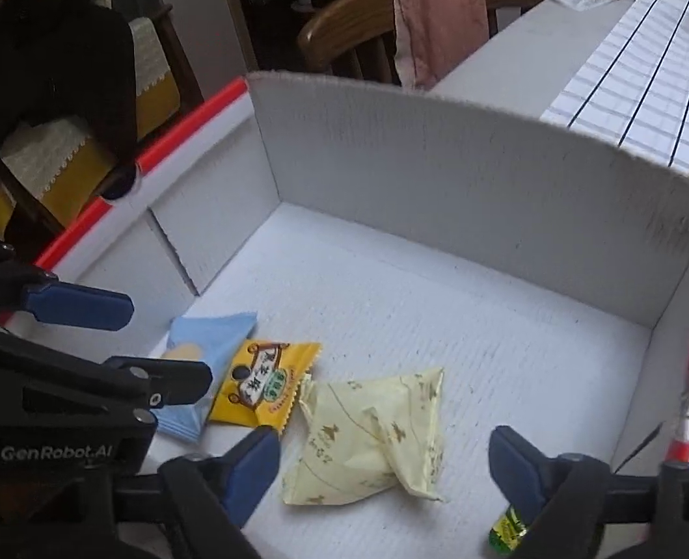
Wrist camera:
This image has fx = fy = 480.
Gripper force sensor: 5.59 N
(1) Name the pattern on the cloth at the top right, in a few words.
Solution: Dark lines forming a grid
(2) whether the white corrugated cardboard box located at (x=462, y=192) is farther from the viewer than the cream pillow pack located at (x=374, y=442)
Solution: yes
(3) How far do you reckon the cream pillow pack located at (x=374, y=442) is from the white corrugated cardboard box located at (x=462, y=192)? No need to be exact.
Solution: around 6 inches
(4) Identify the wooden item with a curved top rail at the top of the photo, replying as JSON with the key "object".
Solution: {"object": "chair"}
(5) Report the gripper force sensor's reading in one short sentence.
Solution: The gripper force sensor reads 5.59 N.
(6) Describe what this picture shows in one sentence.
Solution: Black gripper jaws with dark blue tips reach into an open white box holding a few small wrapped packets.
